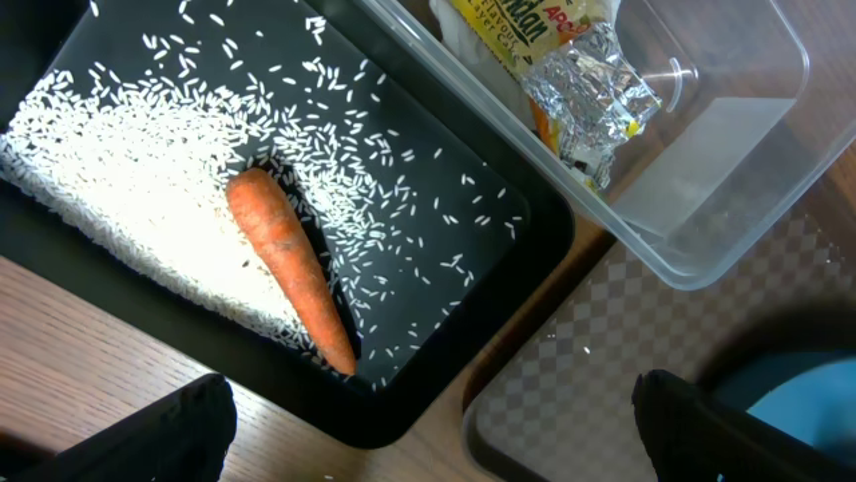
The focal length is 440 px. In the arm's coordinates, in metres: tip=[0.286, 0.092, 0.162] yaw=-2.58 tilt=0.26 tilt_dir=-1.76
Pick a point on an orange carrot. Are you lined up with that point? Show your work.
Orange carrot: pixel (288, 269)
Spot straight below the gripper: (378, 223)
Error right in the picture ≈ -0.050 m
Error up in the picture ≈ -0.019 m
Picture right, in the arm's axes = (cos(yaw), sin(yaw)) = (cos(-2.58), sin(-2.58)) = (-0.846, -0.533)
Picture up, in the arm's axes = (-sin(yaw), cos(yaw)) = (0.533, -0.846)
Move = error right × picture right + error up × picture up = -0.050 × (-0.846, -0.533) + (-0.019) × (0.533, -0.846) = (0.032, 0.043) m
Goal = tip + move = (0.286, 0.092) + (0.032, 0.043) = (0.318, 0.135) m
Distance to move = √(0.032² + 0.043²) = 0.054 m
Lined up (within 0.02 m)? 0.054 ≥ 0.02, so no
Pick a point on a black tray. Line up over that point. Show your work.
Black tray: pixel (442, 269)
Spot straight below the gripper: (378, 223)
Error right in the picture ≈ 0.039 m
Error up in the picture ≈ -0.032 m
Picture right, in the arm's axes = (cos(yaw), sin(yaw)) = (cos(-2.58), sin(-2.58)) = (-0.846, -0.533)
Picture up, in the arm's axes = (-sin(yaw), cos(yaw)) = (0.533, -0.846)
Move = error right × picture right + error up × picture up = 0.039 × (-0.846, -0.533) + (-0.032) × (0.533, -0.846) = (-0.050, 0.006) m
Goal = tip + move = (0.286, 0.092) + (-0.050, 0.006) = (0.236, 0.098) m
Distance to move = √((-0.050)² + 0.006²) = 0.050 m
Lined up already (within 0.02 m)? 0.050 ≥ 0.02, so no
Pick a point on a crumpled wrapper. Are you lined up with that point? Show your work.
Crumpled wrapper: pixel (575, 67)
Spot straight below the gripper: (378, 223)
Error right in the picture ≈ 0.097 m
Error up in the picture ≈ 0.085 m
Picture right, in the arm's axes = (cos(yaw), sin(yaw)) = (cos(-2.58), sin(-2.58)) = (-0.846, -0.533)
Picture up, in the arm's axes = (-sin(yaw), cos(yaw)) = (0.533, -0.846)
Move = error right × picture right + error up × picture up = 0.097 × (-0.846, -0.533) + 0.085 × (0.533, -0.846) = (-0.037, -0.124) m
Goal = tip + move = (0.286, 0.092) + (-0.037, -0.124) = (0.249, -0.032) m
Distance to move = √((-0.037)² + (-0.124)²) = 0.129 m
Lined up (within 0.02 m)? 0.129 ≥ 0.02, so no
